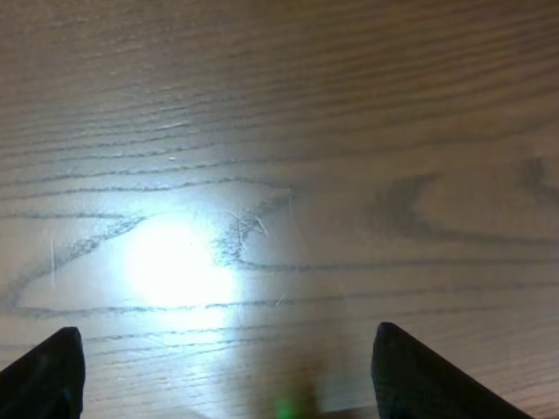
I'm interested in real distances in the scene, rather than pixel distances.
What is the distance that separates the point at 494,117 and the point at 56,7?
22.6 cm

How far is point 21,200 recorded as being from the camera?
0.226 meters

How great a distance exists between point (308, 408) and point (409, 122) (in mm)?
202

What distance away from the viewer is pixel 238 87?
219 mm

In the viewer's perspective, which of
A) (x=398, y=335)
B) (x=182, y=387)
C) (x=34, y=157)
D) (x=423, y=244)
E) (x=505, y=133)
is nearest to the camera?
(x=398, y=335)

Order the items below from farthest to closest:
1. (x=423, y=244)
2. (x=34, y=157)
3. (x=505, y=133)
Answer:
(x=423, y=244), (x=505, y=133), (x=34, y=157)

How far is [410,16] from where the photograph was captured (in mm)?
217

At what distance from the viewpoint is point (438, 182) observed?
254mm

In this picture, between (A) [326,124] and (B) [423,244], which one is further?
(B) [423,244]

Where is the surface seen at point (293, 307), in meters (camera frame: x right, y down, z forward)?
(0.008, 0.060, 0.275)

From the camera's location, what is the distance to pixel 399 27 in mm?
219

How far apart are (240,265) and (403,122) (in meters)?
0.119

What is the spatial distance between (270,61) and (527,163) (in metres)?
0.151

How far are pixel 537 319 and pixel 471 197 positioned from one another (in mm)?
102

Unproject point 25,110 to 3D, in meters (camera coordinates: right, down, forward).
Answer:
(-0.130, -0.051, 0.209)

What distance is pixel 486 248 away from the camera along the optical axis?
275mm

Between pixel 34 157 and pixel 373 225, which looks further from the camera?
pixel 373 225

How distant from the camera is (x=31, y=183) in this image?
224mm

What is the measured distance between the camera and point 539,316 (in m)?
0.299

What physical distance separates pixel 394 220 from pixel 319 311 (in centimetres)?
7.2

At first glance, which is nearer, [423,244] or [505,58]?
[505,58]

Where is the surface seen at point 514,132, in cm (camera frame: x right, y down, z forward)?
(12.3, -4.1, 24.8)

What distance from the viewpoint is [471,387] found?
0.070m
